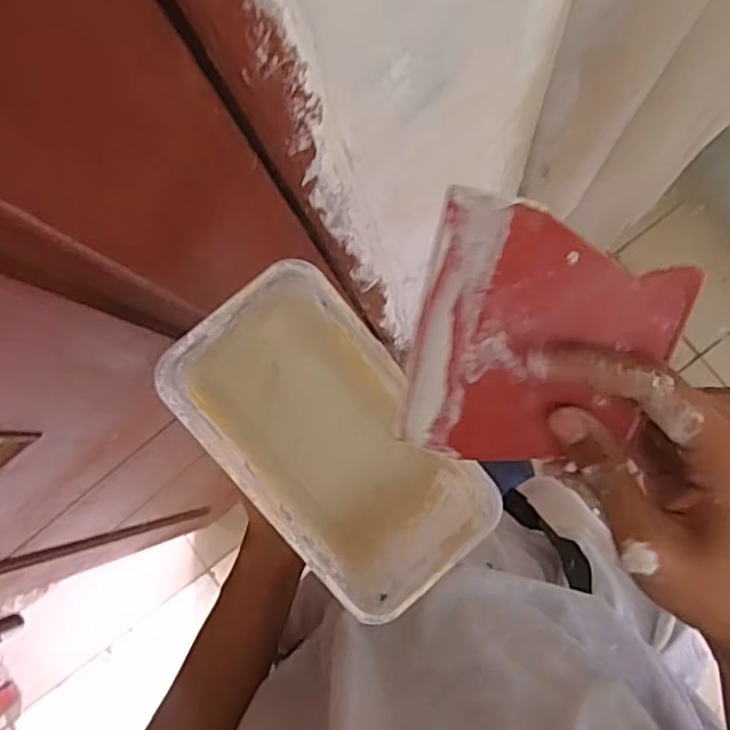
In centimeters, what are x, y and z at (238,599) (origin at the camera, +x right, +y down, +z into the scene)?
(-9.0, 16.7, 46.6)

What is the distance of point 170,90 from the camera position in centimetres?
30.0

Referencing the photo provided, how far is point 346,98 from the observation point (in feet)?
1.259

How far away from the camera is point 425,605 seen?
1.403 ft

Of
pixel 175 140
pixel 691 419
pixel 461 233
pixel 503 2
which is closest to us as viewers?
pixel 691 419

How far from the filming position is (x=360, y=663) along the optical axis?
377mm

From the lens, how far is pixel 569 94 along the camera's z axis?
0.631 m

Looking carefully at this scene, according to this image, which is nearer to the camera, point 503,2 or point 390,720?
point 390,720

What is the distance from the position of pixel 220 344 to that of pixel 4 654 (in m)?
1.499

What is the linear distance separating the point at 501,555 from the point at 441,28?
369 millimetres

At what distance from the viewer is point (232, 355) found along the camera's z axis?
0.490 m

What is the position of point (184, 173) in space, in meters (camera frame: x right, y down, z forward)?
(-0.103, -0.109, 0.372)

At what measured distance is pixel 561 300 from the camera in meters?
0.275

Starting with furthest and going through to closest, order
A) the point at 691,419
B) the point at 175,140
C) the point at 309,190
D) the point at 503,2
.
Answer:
the point at 309,190 → the point at 503,2 → the point at 175,140 → the point at 691,419

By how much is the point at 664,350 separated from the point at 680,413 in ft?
0.097

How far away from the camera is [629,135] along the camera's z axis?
596mm

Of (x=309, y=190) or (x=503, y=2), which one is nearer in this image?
(x=503, y=2)

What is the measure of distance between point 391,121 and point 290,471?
0.262 m

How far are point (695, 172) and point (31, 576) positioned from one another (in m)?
1.502

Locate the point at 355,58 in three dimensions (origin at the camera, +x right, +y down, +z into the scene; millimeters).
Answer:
(-5, -168, 357)

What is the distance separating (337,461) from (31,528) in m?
0.391

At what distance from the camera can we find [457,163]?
1.942 ft

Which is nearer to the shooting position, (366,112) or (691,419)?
(691,419)
